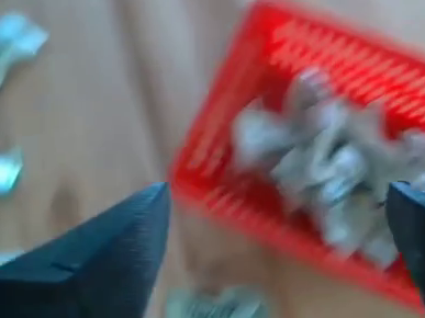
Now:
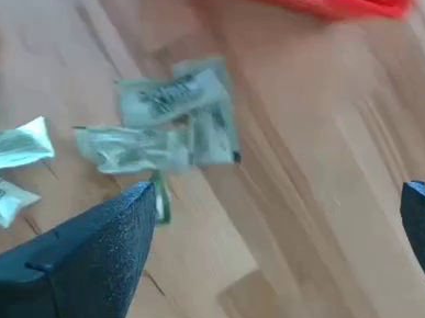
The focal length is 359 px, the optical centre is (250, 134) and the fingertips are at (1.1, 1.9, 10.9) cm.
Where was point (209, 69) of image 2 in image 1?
[252, 309]
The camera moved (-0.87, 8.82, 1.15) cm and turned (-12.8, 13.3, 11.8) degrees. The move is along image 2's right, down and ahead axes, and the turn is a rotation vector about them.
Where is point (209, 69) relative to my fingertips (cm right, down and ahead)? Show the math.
In image 1: (252, 309)
Lens distortion: small
Without the rotation = (252, 309) rotated by (12.8, -13.3, -11.8) degrees = (197, 225)
Shift in y = 225 − 69 = 156 px
Pixels from centre = 225 − 134 = 91 px
Depth = (focal length × move down − pixels from centre × move ahead) ÷ shift = (359 × 8.82 − 91 × 1.15) ÷ 156 = (3166.38 − 104.65) ÷ 156 = 3061.73 ÷ 156 = 19.6 cm
Right of the camera = (x − centre x) × depth ÷ focal length = (209 − 250) × 19.6 ÷ 359 = -2.2 cm
Down from the camera = (y − centre y) × depth ÷ focal length = (69 − 134) × 19.6 ÷ 359 = -3.5 cm
From the fingertips = (right, down, depth) − fingertips = (-2.2, -3.5, 19.6) − (1.1, 1.9, 10.9) = (-3.3, -5.4, 8.7) cm
If I closed now, would that point be between the fingertips? no
